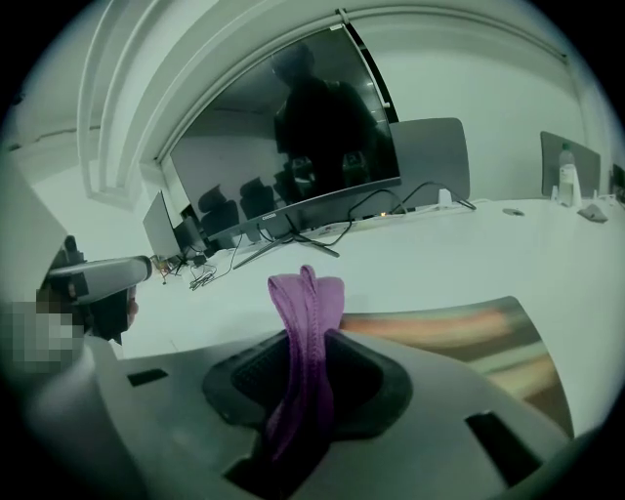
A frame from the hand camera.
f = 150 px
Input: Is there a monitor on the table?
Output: Yes, there is a monitor on the table.
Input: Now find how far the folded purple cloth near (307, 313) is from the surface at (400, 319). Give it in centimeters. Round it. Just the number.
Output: 10
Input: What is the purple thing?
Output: It is a folded piece of cloth.
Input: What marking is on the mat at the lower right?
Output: It has blurry orange and tan streaks printed on it.
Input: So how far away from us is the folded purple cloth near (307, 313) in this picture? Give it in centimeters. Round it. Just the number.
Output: 10
